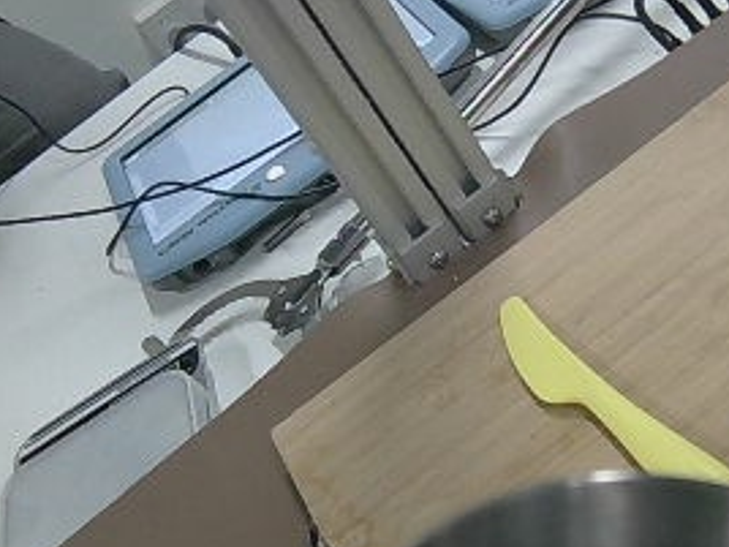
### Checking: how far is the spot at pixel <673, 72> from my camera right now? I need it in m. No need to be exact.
0.62

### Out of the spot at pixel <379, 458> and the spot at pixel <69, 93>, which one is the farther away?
spot at pixel <69, 93>

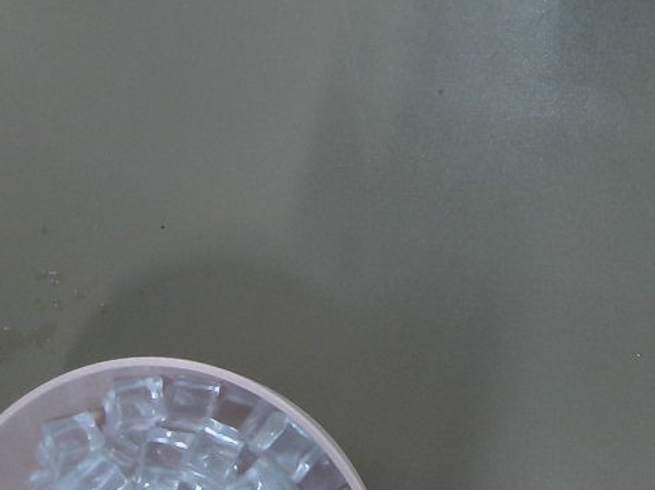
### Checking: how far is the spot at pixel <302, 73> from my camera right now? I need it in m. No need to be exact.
0.36

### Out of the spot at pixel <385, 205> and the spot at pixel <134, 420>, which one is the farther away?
spot at pixel <385, 205>

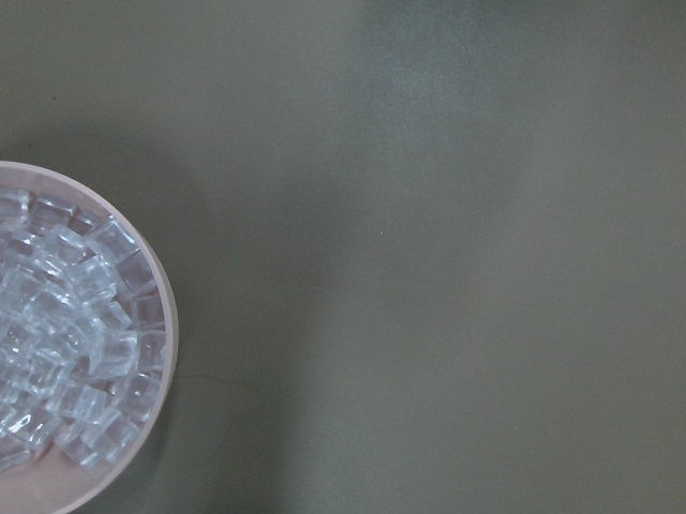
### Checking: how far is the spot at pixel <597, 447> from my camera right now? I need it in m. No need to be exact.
0.36

